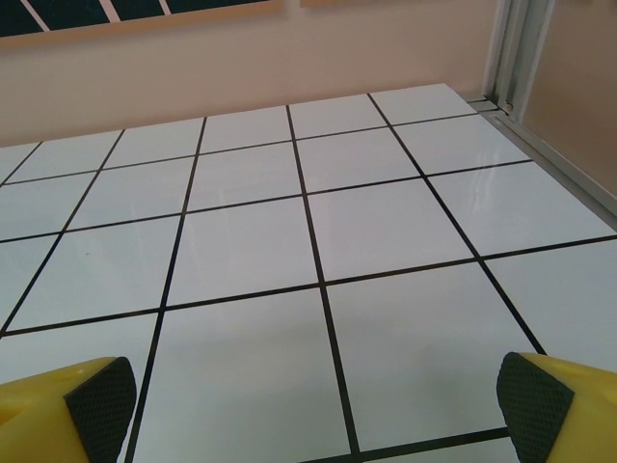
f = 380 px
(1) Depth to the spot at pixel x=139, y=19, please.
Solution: approximately 0.397 meters
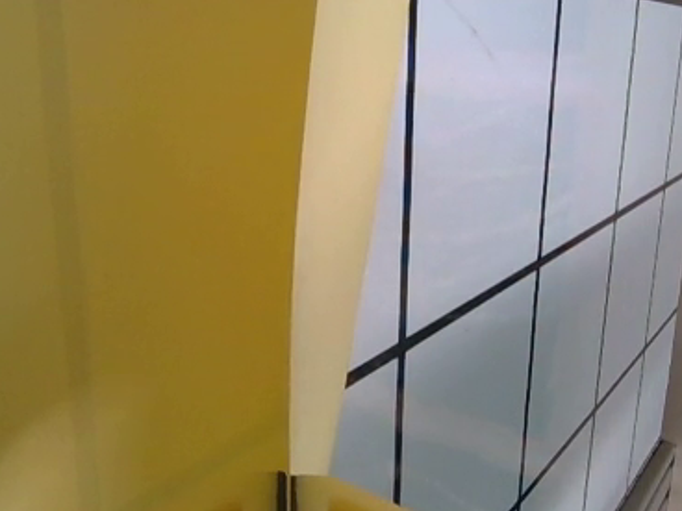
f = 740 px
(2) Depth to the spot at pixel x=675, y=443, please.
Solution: approximately 0.618 meters
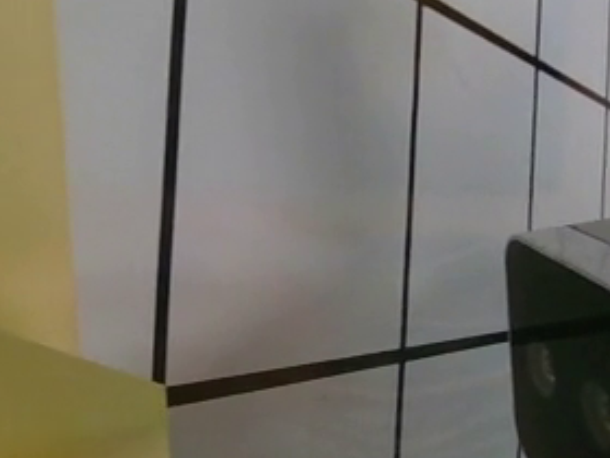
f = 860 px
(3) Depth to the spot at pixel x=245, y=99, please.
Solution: approximately 0.176 meters
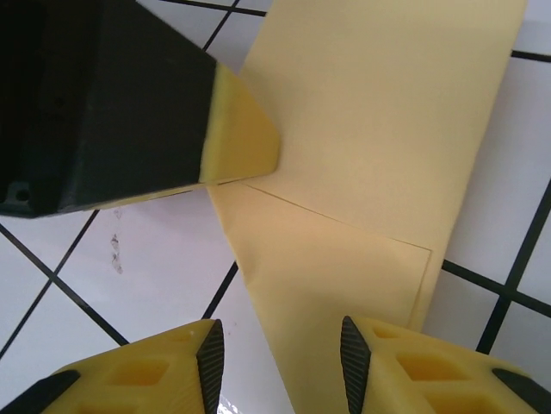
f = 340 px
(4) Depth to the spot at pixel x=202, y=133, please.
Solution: approximately 0.096 meters
